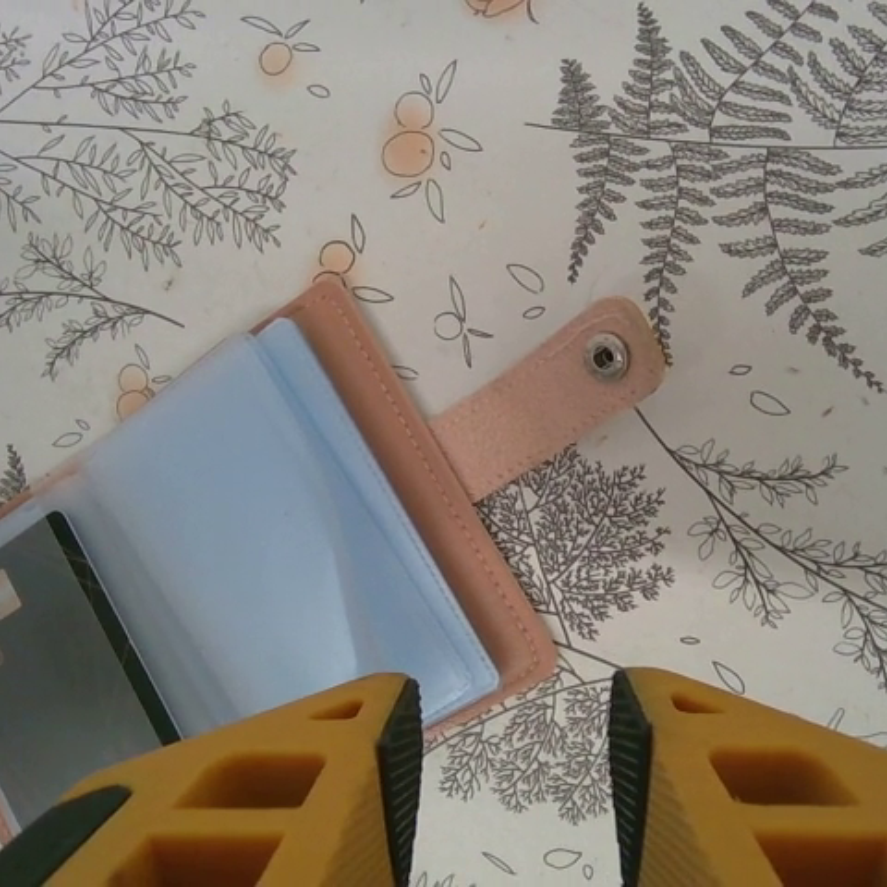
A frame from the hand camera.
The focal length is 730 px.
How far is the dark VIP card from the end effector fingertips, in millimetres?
approximately 148 mm
